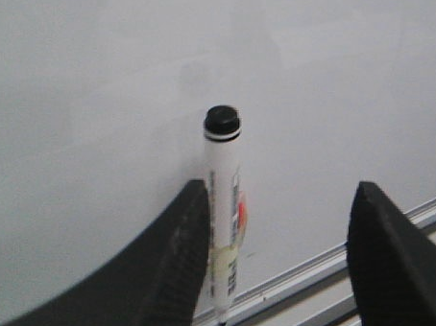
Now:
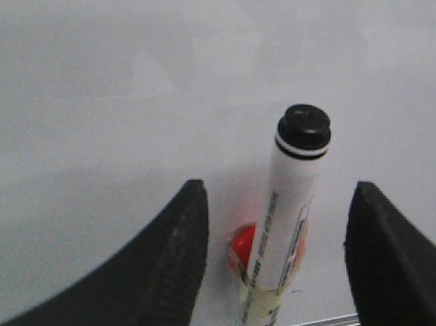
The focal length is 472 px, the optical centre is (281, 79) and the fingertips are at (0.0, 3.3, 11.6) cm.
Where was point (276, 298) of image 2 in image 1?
[231, 252]
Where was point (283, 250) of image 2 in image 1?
[227, 212]
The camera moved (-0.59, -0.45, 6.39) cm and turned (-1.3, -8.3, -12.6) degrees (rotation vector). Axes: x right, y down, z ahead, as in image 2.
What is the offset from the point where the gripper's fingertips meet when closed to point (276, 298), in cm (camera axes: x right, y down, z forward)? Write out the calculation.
Same point in image 1: (231, 252)
Lens distortion: small
With the camera's turn undone = (231, 252) rotated by (1.3, 8.3, 12.6) degrees = (264, 231)
Shift in y = 231 - 298 = -67 px
Pixels from centre = 231 - 79 = 152 px
Depth = (focal length * move down - pixels from centre * move ahead) / shift = (472 * (-0.45) - 152 * 6.39) / (-67) = (-212.4 - 971.28) / (-67) = -1183.68 / (-67) = 17.7 cm
Right of the camera = (x - centre x) * depth / focal length = (276 - 281) * 17.7 / 472 = -0.2 cm
Down from the camera = (y - centre y) * depth / focal length = (298 - 79) * 17.7 / 472 = 8.2 cm
Offset = (right, down, depth) - fingertips = (-0.2, 8.2, 17.7) - (0.0, 3.3, 11.6) = (-0.2, 4.9, 6.1) cm
Between the fingers? no
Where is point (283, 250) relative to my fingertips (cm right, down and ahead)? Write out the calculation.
Same point in image 1: (227, 212)
Lens distortion: small
With the camera's turn undone = (227, 212) rotated by (1.3, 8.3, 12.6) degrees = (269, 192)
Shift in y = 192 - 250 = -58 px
Pixels from centre = 192 - 79 = 113 px
Depth = (focal length * move down - pixels from centre * move ahead) / shift = (472 * (-0.45) - 113 * 6.39) / (-58) = (-212.4 - 722.07) / (-58) = -934.47 / (-58) = 16.1 cm
Right of the camera = (x - centre x) * depth / focal length = (283 - 281) * 16.1 / 472 = 0.1 cm
Down from the camera = (y - centre y) * depth / focal length = (250 - 79) * 16.1 / 472 = 5.8 cm
Offset = (right, down, depth) - fingertips = (0.1, 5.8, 16.1) - (0.0, 3.3, 11.6) = (0.1, 2.5, 4.5) cm
Between the fingers? no
